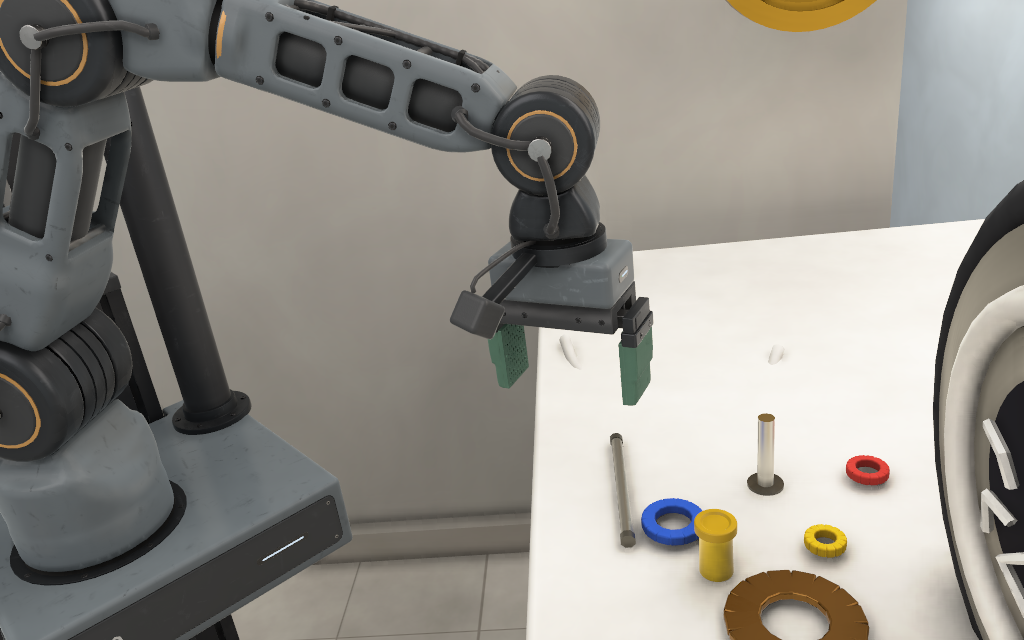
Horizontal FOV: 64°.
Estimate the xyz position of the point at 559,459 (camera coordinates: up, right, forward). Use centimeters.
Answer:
(-15.6, 5.3, 92.3)

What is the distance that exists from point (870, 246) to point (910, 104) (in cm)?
177.3

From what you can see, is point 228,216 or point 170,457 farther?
point 228,216

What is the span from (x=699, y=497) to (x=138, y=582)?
52.8 centimetres

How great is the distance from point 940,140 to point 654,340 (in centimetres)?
197.9

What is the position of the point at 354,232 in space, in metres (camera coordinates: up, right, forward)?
(0.172, -0.310, 1.628)

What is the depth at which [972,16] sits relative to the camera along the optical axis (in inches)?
93.10

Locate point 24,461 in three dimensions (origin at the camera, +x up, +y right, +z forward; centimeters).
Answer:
(-12.0, -41.5, 70.4)

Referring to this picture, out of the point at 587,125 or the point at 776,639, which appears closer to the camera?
the point at 587,125

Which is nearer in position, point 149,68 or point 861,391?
point 149,68

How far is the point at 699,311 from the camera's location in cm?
122.7

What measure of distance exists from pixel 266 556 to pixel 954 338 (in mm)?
629

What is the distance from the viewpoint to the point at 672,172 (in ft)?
5.079

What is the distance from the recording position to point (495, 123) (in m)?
0.540

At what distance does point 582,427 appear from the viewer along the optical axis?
97.7 centimetres

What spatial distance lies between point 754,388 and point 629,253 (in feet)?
1.579

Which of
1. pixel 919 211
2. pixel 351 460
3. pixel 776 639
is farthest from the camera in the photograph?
pixel 919 211

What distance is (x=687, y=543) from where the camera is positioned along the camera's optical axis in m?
0.766

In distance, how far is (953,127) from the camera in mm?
2541

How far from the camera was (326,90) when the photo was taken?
550 millimetres

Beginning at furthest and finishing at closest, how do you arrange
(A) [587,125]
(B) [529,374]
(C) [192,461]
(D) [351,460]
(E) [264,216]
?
(D) [351,460] → (B) [529,374] → (E) [264,216] → (C) [192,461] → (A) [587,125]

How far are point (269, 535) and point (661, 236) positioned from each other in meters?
1.035

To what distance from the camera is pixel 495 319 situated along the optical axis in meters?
0.538
